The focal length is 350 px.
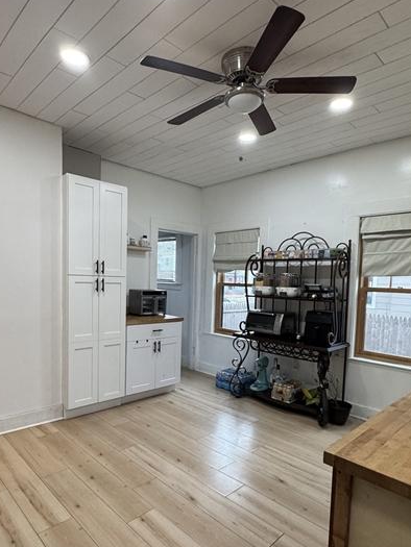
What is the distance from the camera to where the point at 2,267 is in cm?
302

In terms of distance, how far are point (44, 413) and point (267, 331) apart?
2.46m

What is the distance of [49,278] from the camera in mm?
3280

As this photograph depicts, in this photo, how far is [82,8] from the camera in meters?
1.92

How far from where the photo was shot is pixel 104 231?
11.6 feet

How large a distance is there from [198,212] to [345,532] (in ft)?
15.6

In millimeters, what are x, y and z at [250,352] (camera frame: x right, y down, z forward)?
(608, 1079, 4577)

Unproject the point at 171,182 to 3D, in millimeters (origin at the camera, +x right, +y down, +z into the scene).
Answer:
(-480, -1256, 5045)

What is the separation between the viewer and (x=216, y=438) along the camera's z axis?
9.80 feet

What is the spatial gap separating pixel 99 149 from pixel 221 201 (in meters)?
1.82

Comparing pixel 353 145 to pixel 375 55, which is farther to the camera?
pixel 353 145

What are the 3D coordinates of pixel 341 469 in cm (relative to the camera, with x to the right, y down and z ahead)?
(39, 56, 93)

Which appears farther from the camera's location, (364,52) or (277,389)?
(277,389)

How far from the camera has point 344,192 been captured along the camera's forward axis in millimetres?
3817

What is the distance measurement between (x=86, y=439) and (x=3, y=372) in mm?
929

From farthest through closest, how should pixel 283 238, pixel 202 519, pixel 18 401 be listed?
pixel 283 238, pixel 18 401, pixel 202 519

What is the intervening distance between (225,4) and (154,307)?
3044 mm

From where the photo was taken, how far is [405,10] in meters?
1.86

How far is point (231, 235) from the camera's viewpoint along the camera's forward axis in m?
4.94

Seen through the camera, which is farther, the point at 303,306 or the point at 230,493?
the point at 303,306

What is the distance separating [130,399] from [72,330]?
1.13m

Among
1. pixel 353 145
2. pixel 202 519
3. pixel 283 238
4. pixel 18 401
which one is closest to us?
pixel 202 519

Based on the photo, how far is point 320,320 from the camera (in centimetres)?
362
